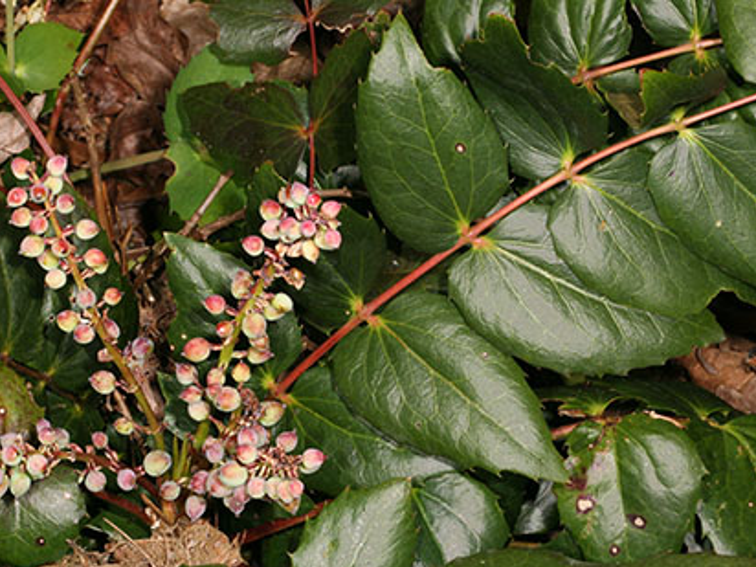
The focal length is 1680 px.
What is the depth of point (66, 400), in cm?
46.1
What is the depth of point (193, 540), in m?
0.44
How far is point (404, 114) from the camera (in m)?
0.41
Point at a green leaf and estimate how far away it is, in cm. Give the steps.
Location: (560, 307)
Edges: (454, 265), (718, 340)
Size in pixels = sqrt((718 - 454)^2 + (340 - 265)^2) = 274 px
Real size: about 6.9 cm
Depth = focal length * real size / size in pixels = 1680 * 6.9 / 274 = 42.3 cm
